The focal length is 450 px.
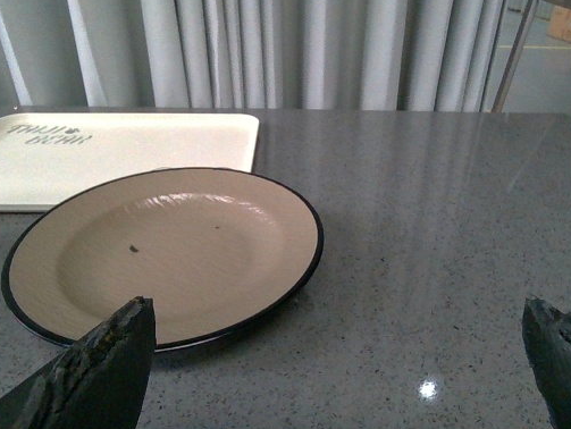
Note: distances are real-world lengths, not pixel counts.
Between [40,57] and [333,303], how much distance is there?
65.3 cm

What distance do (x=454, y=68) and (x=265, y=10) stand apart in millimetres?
309

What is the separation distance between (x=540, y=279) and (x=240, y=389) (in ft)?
0.849

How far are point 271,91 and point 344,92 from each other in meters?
0.125

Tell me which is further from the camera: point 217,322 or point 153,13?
point 153,13

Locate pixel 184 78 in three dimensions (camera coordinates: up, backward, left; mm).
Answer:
(217, -722, 162)

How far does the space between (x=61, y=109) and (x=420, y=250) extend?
0.611 metres

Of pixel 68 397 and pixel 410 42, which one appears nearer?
pixel 68 397

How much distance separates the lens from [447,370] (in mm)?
286

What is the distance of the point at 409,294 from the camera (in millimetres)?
349

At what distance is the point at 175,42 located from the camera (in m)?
0.689

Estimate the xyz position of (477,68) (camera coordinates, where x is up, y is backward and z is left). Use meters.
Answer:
(0.231, -0.705, -0.304)

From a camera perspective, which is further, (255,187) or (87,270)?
(255,187)

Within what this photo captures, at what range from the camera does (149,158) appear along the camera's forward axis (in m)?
0.565

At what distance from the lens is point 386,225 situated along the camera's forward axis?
436mm

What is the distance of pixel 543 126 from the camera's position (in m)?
0.670

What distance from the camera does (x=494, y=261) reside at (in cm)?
38.6

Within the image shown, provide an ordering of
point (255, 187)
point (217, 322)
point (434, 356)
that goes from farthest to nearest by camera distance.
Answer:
point (255, 187) → point (434, 356) → point (217, 322)

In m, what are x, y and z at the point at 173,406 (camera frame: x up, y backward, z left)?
(-0.112, -0.264, 0.065)

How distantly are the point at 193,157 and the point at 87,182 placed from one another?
0.419 ft

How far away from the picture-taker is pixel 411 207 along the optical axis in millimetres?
467

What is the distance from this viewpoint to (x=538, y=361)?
0.308 feet

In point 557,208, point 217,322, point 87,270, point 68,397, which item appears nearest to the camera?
point 68,397
